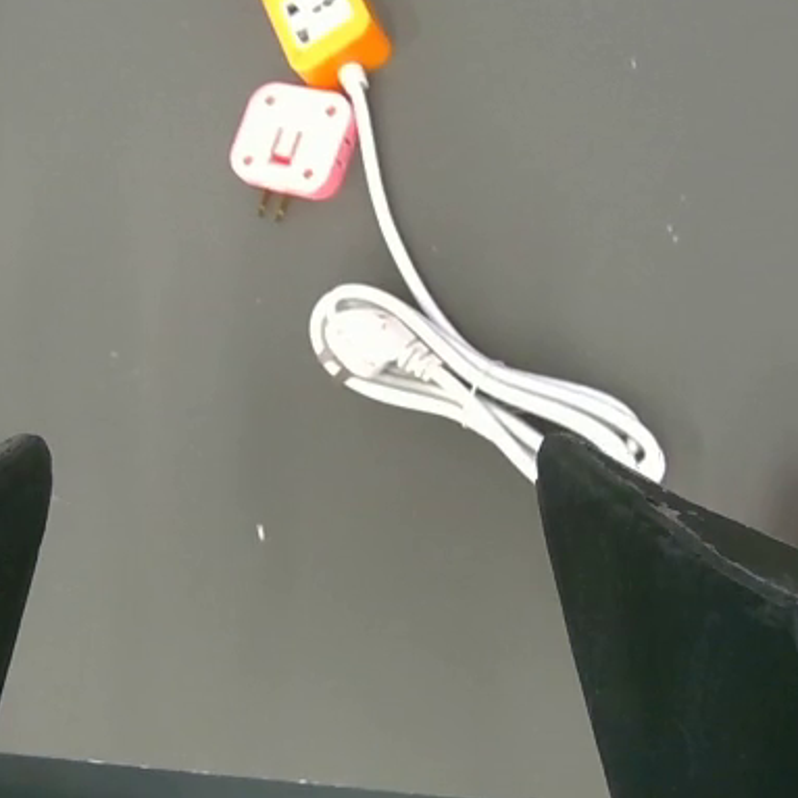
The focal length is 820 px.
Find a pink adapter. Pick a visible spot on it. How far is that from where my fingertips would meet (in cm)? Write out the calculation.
Where the fingertips would meet: at (292, 453), depth: about 14.9 cm
Pink adapter: at (296, 136), depth: about 43.8 cm
Forward = object depth - fingertip depth = 43.8 - 14.9 = 28.9 cm
Right of the fingertips: about -0.5 cm
Down from the fingertips: about -13.1 cm
Straight-line distance = sqrt(forward^2 + right^2 + down^2) = sqrt(28.9^2 + (-0.5)^2 + (-13.1)^2) = 31.7 cm
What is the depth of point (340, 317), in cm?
39.9
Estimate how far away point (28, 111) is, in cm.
55.9
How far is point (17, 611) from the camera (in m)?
0.133
